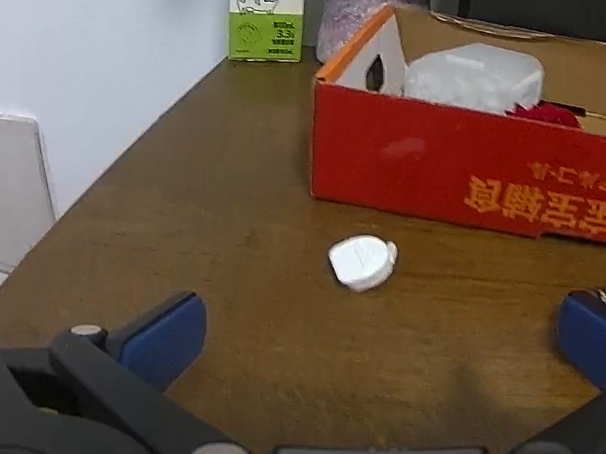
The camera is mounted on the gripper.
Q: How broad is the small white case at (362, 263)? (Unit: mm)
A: Approx. 32 mm.
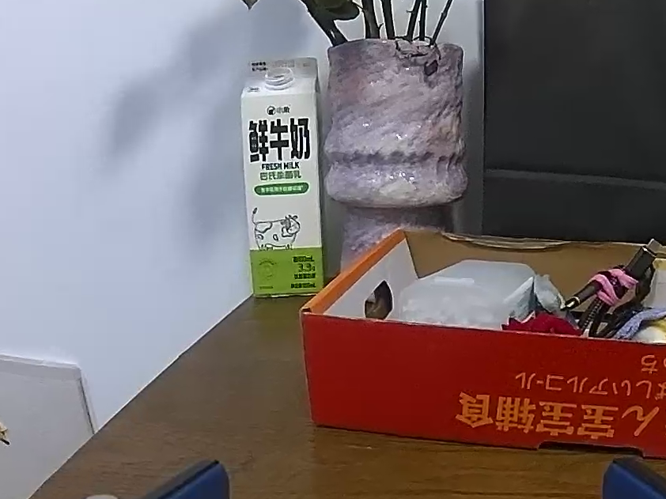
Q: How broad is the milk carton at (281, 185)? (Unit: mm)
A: Approx. 73 mm.
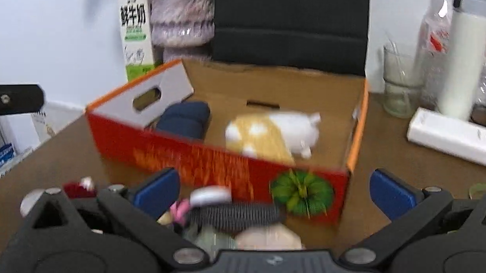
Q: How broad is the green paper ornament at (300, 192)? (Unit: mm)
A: Approx. 58 mm.
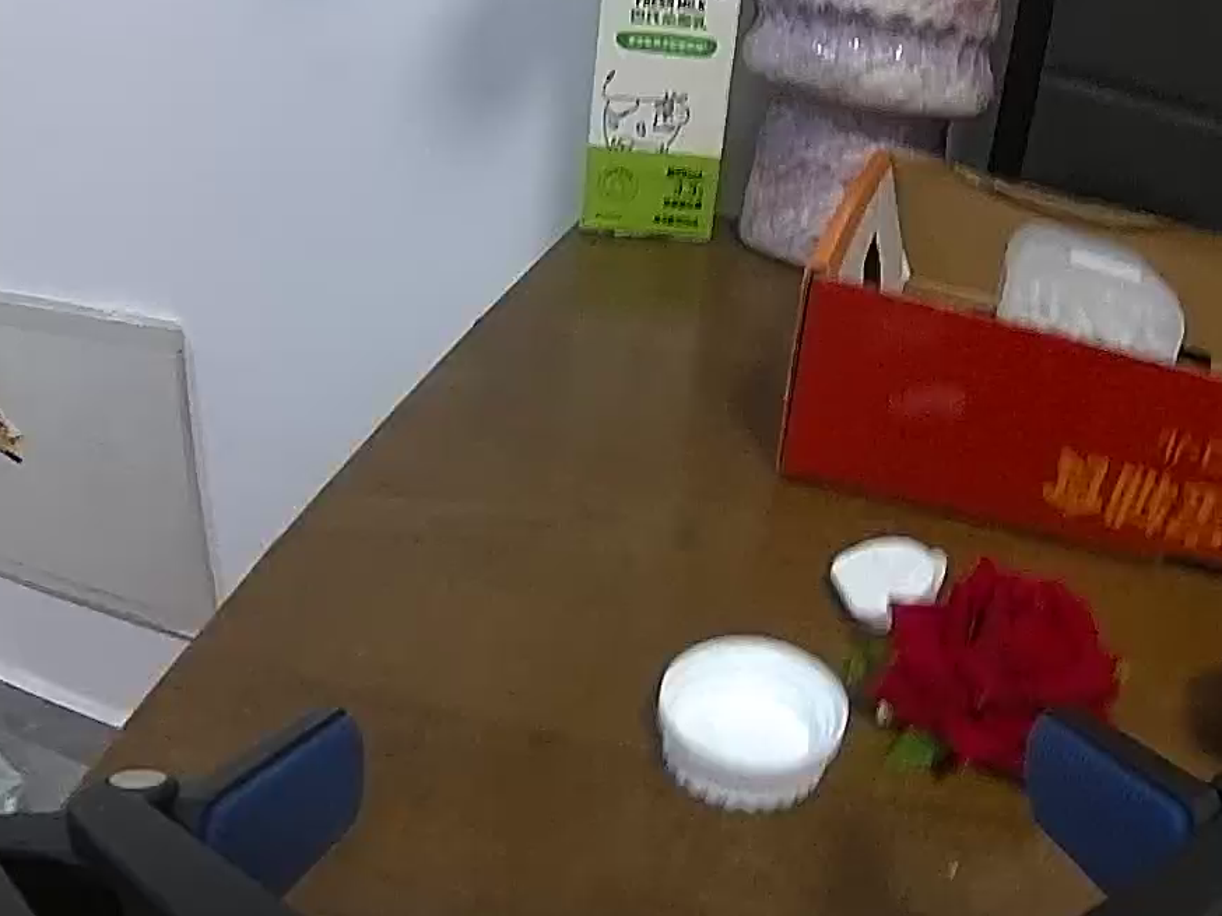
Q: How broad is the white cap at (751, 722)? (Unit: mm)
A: Approx. 42 mm.
